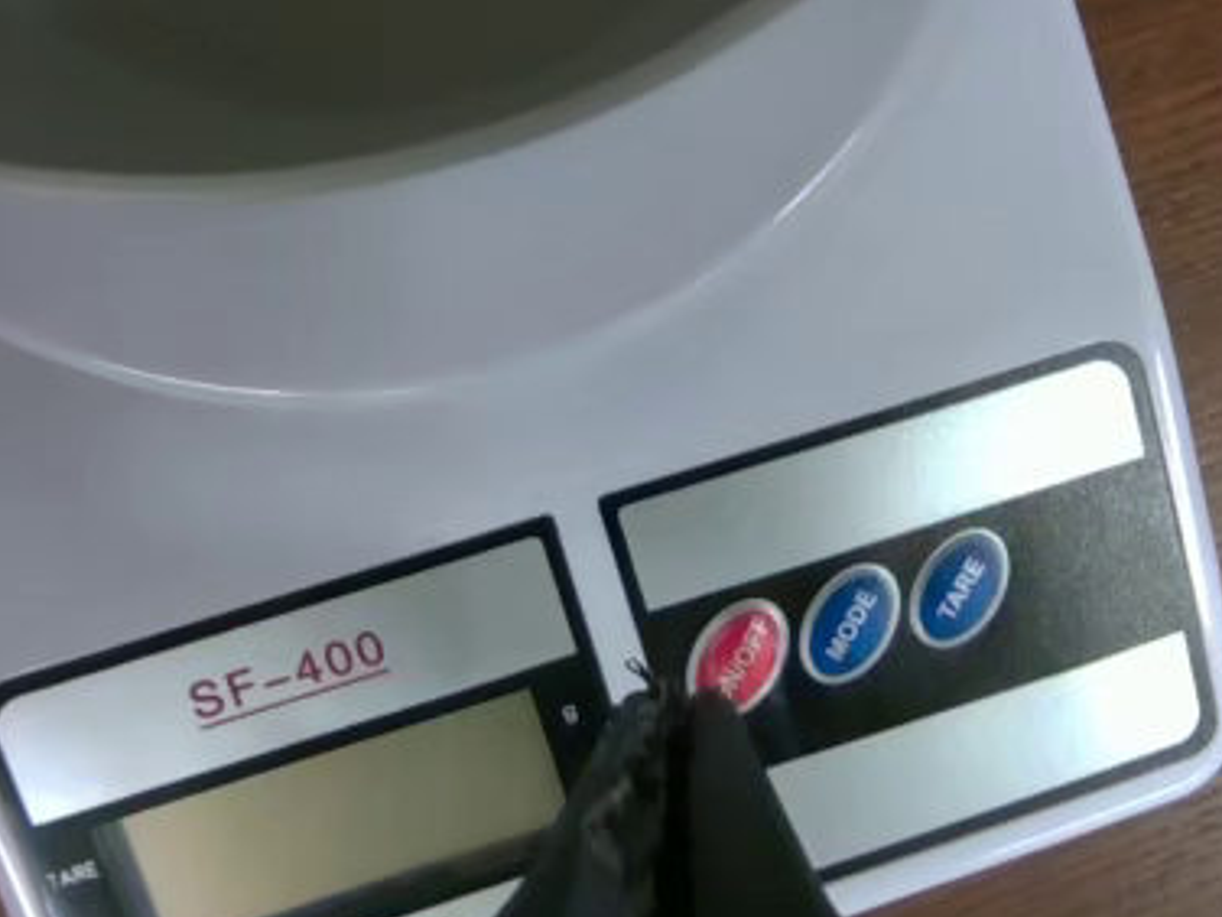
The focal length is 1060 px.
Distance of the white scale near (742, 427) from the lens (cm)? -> It's about 12.6 cm away.
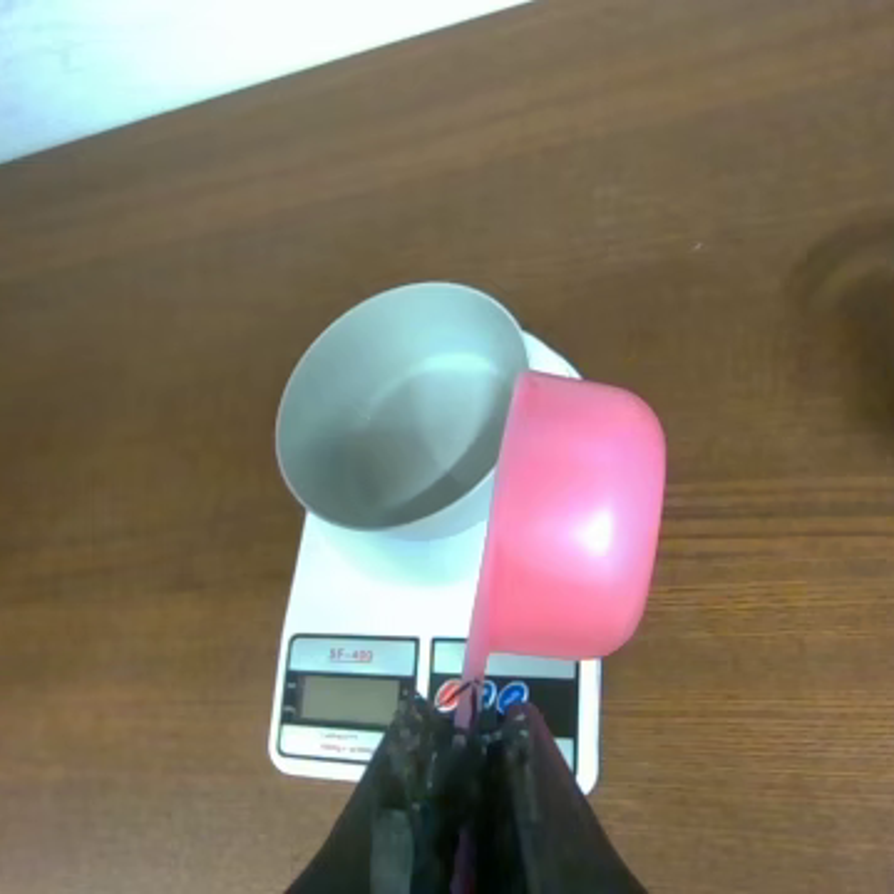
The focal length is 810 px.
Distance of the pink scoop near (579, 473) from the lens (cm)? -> It's about 10.8 cm away.
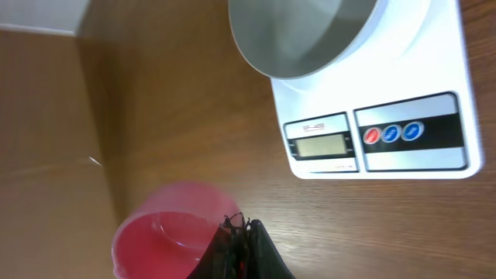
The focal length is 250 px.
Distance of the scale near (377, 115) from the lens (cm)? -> It's about 20.0 cm away.
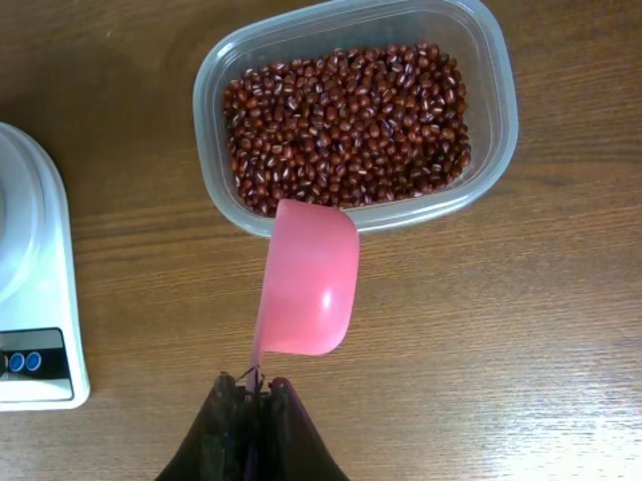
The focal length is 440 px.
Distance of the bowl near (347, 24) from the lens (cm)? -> It's about 23.3 cm away.
